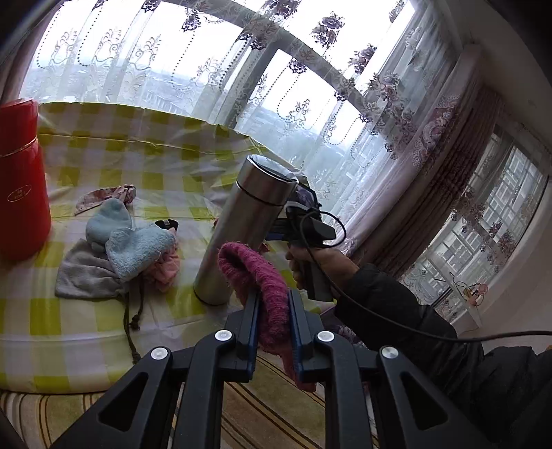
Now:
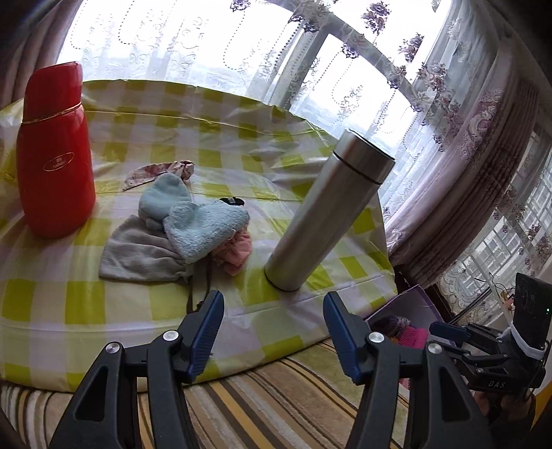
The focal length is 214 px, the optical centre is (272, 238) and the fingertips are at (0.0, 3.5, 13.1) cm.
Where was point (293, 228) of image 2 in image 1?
[210, 249]
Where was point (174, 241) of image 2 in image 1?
[112, 263]
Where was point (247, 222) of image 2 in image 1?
[173, 244]
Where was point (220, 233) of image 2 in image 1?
[148, 255]
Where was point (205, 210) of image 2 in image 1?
[140, 234]
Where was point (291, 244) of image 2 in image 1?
[210, 264]
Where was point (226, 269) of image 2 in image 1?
[157, 287]
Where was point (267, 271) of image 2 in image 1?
[195, 287]
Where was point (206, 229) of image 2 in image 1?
[138, 252]
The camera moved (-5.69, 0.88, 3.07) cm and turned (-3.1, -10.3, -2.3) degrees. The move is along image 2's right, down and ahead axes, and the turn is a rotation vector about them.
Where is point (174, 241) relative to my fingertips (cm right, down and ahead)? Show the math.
In image 1: (112, 263)
Lens distortion: too large to triangulate
Estimated depth: about 23.0 cm
Right of the camera: about -11.3 cm
Down from the camera: about 0.4 cm
Offset = (right, down, depth) - fingertips = (-11.3, 0.4, 23.0) - (0.0, 3.5, 13.1) = (-11.3, -3.1, 9.9) cm
Between the fingers? no
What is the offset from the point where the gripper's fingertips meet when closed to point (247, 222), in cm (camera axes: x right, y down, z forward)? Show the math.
In image 1: (173, 244)
Lens distortion: too large to triangulate
Estimated depth: about 28.2 cm
Right of the camera = (x - centre x) * depth / focal length = (247 - 272) * 28.2 / 214 = -3.3 cm
Down from the camera = (y - centre y) * depth / focal length = (222 - 238) * 28.2 / 214 = -2.1 cm
Offset = (right, down, depth) - fingertips = (-3.3, -2.1, 28.2) - (0.0, 3.5, 13.1) = (-3.3, -5.6, 15.1) cm
Between the fingers? no
